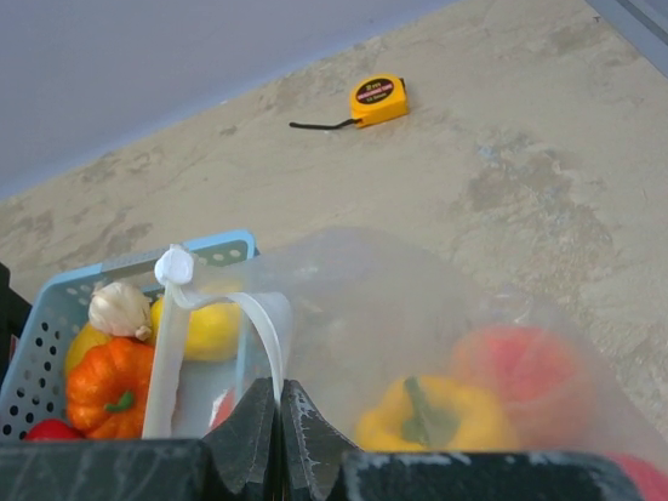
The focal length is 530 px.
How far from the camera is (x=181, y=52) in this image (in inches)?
25.34

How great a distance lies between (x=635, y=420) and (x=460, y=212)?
0.196m

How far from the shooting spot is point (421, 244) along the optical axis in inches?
17.20

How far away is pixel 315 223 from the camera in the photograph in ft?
1.610

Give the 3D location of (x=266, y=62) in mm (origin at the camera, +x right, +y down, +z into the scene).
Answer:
(-88, -240, 670)

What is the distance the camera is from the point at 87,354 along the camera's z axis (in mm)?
377

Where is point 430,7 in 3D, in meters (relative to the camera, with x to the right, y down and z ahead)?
(0.114, -0.289, 0.642)

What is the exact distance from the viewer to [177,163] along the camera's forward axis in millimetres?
629

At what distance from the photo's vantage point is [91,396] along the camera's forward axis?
1.166 ft

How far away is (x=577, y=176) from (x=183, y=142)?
0.446 m

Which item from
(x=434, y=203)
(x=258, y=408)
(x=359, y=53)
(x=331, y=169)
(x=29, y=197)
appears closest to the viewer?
(x=258, y=408)

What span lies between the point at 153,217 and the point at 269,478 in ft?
1.794

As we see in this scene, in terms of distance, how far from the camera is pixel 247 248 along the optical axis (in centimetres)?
38.3

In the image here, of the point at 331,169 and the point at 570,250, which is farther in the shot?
the point at 331,169

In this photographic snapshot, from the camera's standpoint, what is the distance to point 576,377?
12.91 inches

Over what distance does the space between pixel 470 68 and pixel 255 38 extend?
10.49 inches

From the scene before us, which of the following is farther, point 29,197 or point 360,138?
point 29,197
